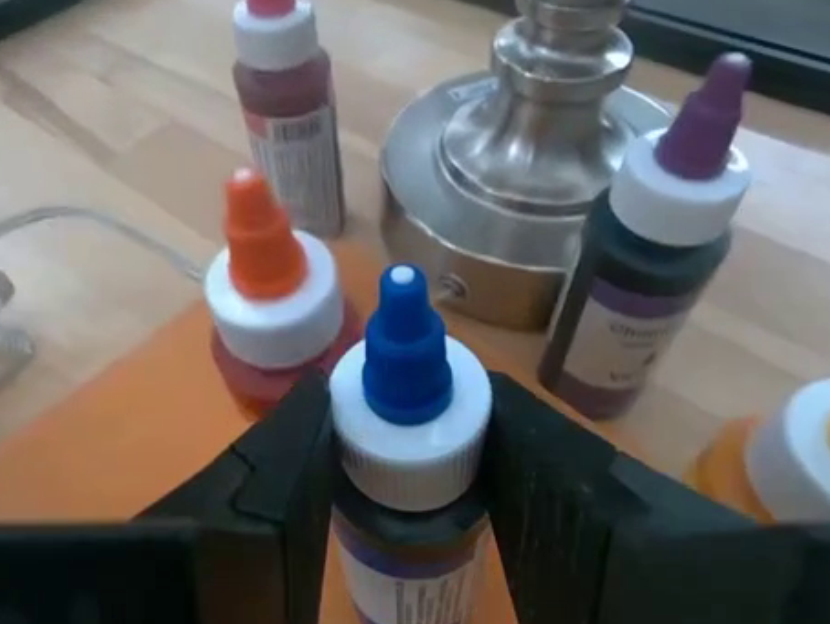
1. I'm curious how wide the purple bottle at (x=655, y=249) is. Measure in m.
0.033
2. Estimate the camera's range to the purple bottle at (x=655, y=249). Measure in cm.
14.2
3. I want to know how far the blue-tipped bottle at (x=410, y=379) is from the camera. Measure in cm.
8.7
